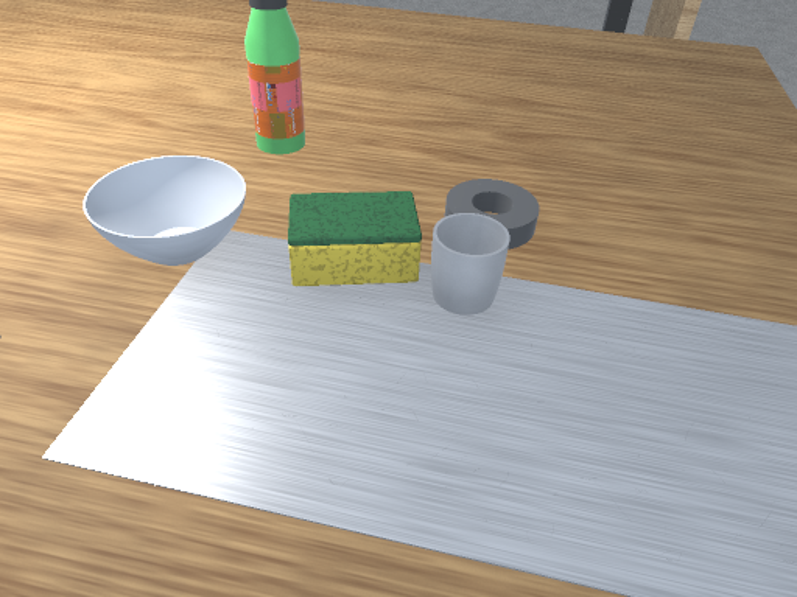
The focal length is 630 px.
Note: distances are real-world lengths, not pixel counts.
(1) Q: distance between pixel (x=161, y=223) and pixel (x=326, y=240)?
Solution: around 5.7 inches
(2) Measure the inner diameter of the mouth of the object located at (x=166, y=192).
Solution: around 4.0 inches
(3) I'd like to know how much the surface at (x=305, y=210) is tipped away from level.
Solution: around 0 deg
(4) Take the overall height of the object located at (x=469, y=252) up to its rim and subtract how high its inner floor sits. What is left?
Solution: around 1.8 inches
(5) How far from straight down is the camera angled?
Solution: around 49 deg
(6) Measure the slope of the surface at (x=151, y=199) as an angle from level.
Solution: around 53 deg
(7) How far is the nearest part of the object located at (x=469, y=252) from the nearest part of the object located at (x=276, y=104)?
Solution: around 8.4 inches
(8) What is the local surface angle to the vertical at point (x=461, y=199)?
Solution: around 90 deg
